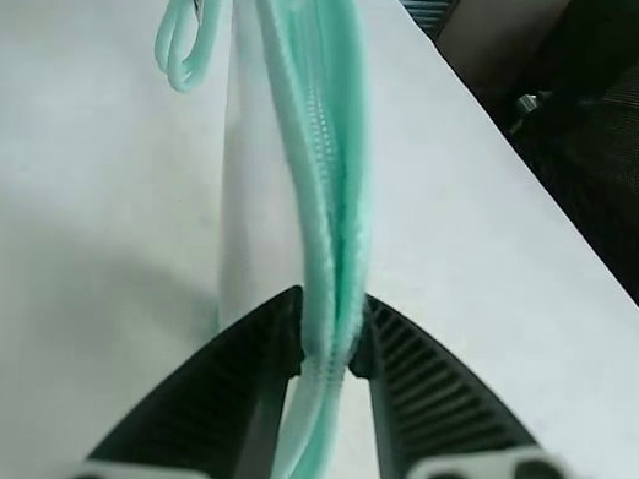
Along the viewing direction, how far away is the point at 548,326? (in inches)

~15.3 in.

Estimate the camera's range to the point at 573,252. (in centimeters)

~44.1 cm.

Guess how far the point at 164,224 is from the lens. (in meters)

~0.306 m.

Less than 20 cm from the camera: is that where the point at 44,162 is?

No.

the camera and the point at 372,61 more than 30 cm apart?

Yes.

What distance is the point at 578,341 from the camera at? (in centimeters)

~39.4 cm.

